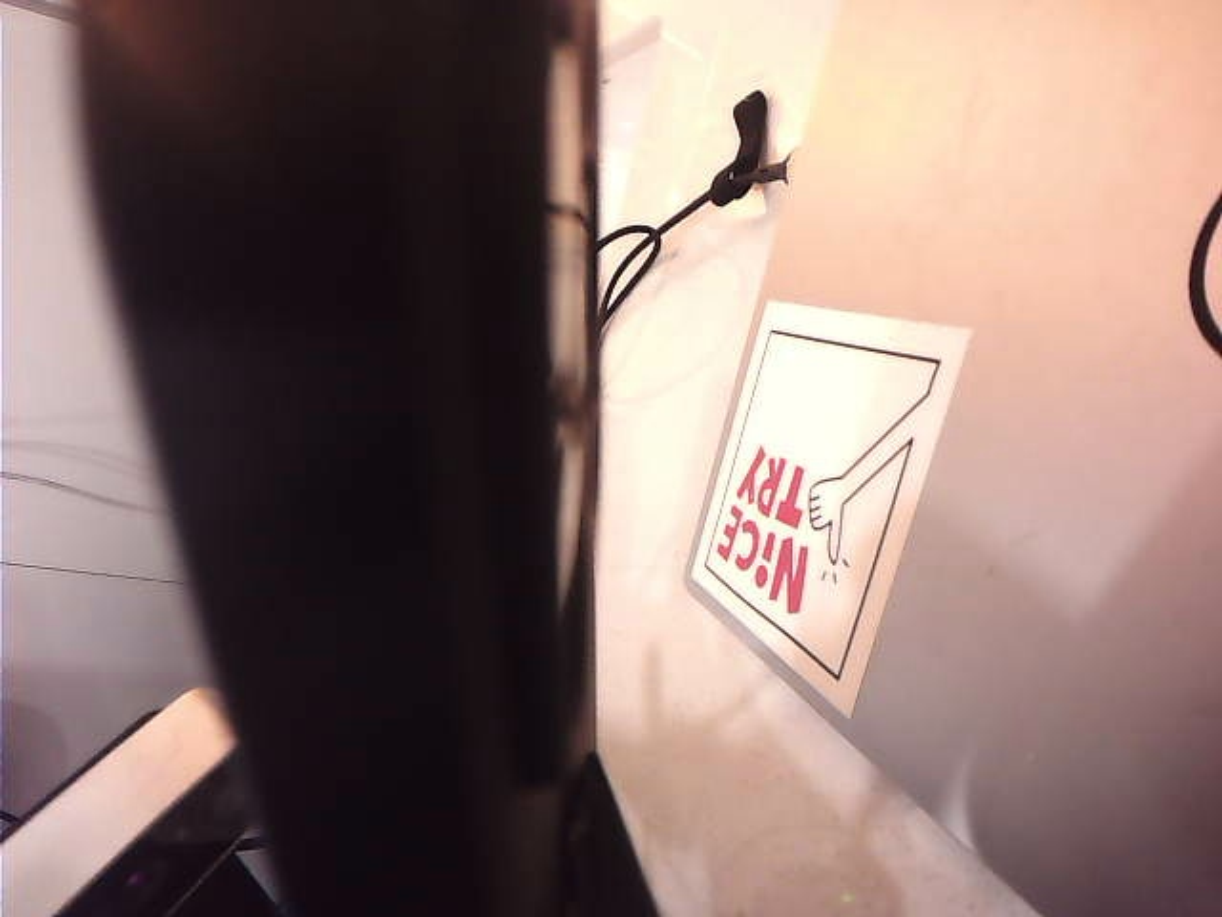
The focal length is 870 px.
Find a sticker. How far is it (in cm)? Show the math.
Location: (831, 505)
Edges: (763, 649), (868, 313)
Apparent size = sqrt((868 - 763)**2 + (649 - 313)**2) = 352 px
Actual size ~ 9.3 cm
Distance = focal length * actual size / apparent size = 870 * 9.3 / 352 = 23.0 cm
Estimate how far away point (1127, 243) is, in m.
0.154
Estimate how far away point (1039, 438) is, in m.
0.164
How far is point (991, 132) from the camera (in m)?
0.190
